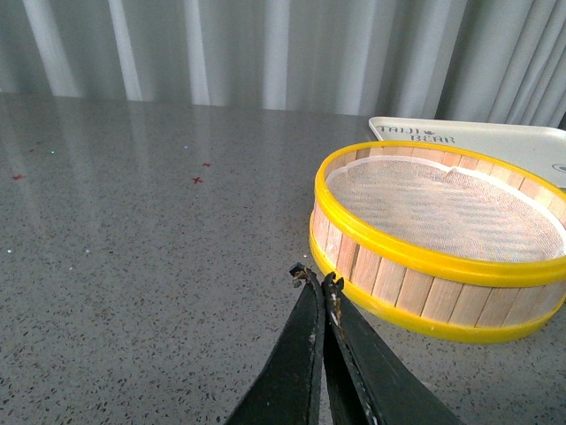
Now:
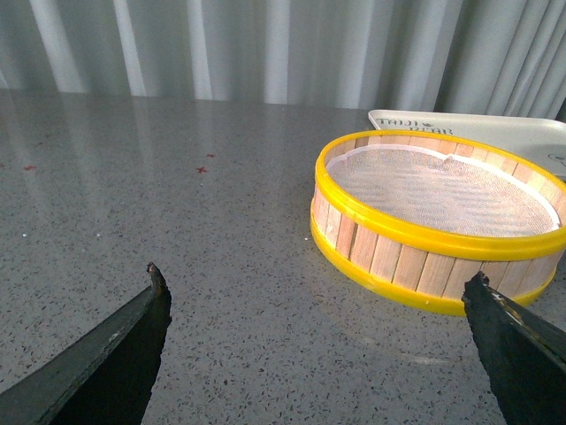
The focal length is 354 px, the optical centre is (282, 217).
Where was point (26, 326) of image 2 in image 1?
[5, 354]
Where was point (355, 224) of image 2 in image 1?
[357, 244]
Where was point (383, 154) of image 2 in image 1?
[385, 166]
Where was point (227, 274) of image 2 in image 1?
[222, 296]
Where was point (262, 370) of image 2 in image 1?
hidden
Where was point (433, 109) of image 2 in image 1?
[435, 116]
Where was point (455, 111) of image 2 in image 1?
[456, 118]
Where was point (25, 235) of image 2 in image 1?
[10, 251]
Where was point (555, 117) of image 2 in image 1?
[558, 125]
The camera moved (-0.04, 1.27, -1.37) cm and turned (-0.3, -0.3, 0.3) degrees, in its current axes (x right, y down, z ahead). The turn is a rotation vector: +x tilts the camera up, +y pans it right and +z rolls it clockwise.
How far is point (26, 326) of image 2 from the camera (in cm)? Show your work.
Same point in image 1: (5, 354)
Lens distortion: small
With the camera's turn undone = (5, 354) rotated by (0.3, 0.3, -0.3) degrees = (9, 353)
Disparity in y = 353 - 326 = 27 px
Pixels from centre = 353 - 217 = 136 px
Depth = (focal length · move down - pixels from centre · move ahead) / disparity = (354 · 1.27 - 136 · (-1.37)) / 27 = (449.58 - (-186.32)) / 27 = 635.9 / 27 = 23.6 cm
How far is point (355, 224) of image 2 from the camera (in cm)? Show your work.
Same point in image 1: (357, 244)
Lens distortion: small
With the camera's turn undone = (357, 244) rotated by (0.3, 0.3, -0.3) degrees = (359, 242)
Disparity in y = 242 - 224 = 18 px
Pixels from centre = 242 - 217 = 25 px
Depth = (focal length · move down - pixels from centre · move ahead) / disparity = (354 · 1.27 - 25 · (-1.37)) / 18 = (449.58 - (-34.25)) / 18 = 483.83 / 18 = 26.9 cm
